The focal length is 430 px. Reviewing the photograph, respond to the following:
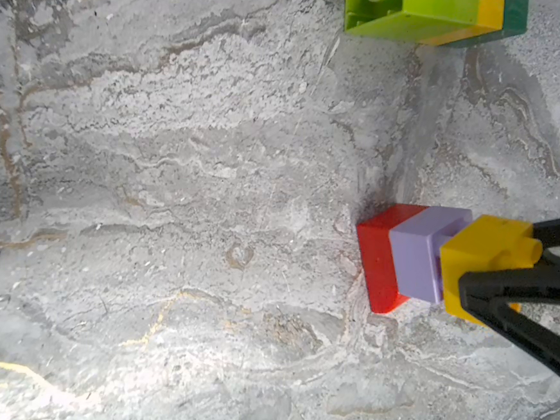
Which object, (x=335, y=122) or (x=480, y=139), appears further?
(x=480, y=139)

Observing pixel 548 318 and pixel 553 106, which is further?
pixel 548 318

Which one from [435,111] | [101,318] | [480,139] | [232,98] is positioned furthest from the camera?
[480,139]

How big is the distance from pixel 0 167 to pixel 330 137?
15.0 cm

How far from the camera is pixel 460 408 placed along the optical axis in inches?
12.23

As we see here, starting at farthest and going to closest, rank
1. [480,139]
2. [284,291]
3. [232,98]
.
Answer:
[480,139], [284,291], [232,98]

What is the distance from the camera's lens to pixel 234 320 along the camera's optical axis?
0.196 meters

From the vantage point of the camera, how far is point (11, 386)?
5.33 inches

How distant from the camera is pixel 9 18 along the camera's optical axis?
128 mm

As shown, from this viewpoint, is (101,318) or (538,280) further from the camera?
(538,280)

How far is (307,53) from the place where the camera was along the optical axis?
0.210 m

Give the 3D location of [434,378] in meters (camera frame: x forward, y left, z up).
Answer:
(0.291, -0.087, -0.095)

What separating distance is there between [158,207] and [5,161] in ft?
0.196

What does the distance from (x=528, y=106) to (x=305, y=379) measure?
216mm

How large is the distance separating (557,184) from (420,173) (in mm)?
135

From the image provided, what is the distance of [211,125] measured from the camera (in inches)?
7.10

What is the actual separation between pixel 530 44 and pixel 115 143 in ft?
0.891

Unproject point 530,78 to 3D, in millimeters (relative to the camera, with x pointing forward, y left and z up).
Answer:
(321, -145, 75)

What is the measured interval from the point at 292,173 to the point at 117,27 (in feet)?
0.322

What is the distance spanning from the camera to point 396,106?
24.9 cm

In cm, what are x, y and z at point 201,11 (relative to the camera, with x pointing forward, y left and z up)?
(17.3, 3.2, 7.5)

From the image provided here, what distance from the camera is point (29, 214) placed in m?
0.136

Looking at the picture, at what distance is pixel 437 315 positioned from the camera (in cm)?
28.7
